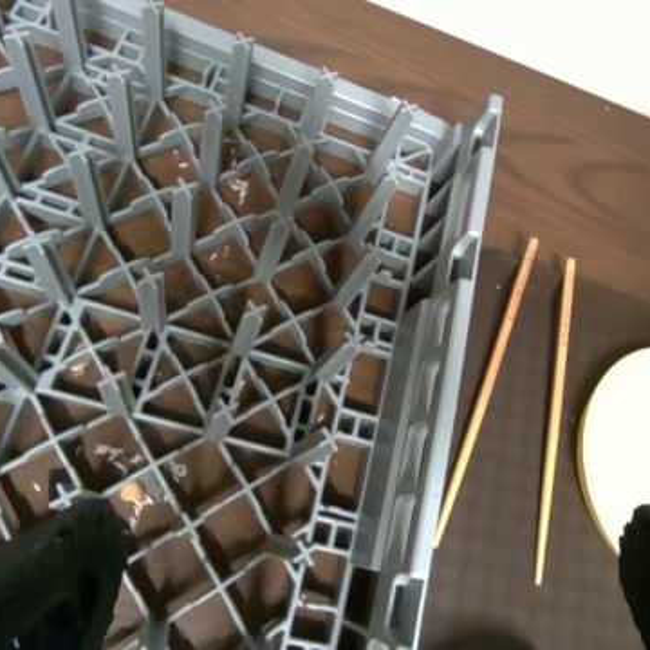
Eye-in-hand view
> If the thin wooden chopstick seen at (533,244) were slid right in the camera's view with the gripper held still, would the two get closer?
no
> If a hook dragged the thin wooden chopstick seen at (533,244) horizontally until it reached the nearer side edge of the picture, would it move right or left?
right
